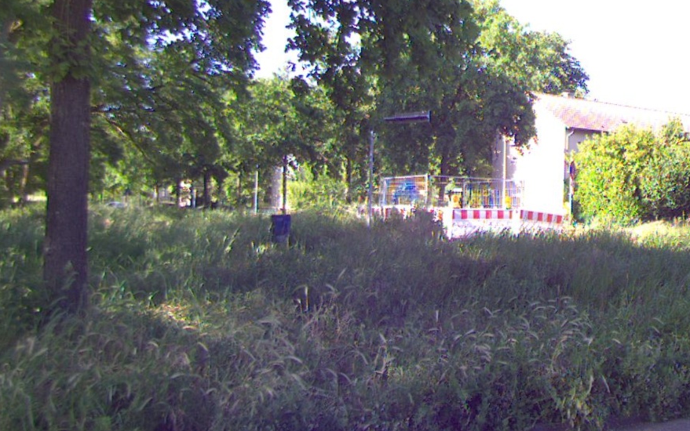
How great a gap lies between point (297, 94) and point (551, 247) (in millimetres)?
3268

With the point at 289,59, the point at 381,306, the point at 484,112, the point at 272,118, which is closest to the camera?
the point at 381,306

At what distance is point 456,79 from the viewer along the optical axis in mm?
32323

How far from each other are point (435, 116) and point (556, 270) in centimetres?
2873

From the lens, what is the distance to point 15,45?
561 centimetres

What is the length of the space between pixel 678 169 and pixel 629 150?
3.97m

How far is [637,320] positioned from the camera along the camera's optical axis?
6.22 metres

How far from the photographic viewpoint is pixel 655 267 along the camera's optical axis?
8.62 m

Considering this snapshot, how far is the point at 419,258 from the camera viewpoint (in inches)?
333

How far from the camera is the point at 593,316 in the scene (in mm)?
6372

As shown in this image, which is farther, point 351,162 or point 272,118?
point 272,118

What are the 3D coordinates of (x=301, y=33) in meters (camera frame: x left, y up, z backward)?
(0.42, 1.78, -7.97)

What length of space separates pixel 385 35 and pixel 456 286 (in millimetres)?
2812

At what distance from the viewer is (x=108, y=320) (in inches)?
263

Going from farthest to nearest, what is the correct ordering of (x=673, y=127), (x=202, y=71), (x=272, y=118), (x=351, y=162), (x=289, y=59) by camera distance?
(x=673, y=127)
(x=272, y=118)
(x=351, y=162)
(x=202, y=71)
(x=289, y=59)

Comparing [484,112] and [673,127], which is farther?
[673,127]

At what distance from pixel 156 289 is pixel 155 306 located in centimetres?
99

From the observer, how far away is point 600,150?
150 feet

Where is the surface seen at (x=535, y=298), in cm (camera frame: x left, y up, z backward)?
(-189, -80, -749)

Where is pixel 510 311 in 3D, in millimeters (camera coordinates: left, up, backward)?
(-1355, -757, -6223)

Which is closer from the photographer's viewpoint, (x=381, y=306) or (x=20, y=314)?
(x=20, y=314)

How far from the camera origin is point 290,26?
7.81m

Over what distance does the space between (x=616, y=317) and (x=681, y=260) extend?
9.46ft
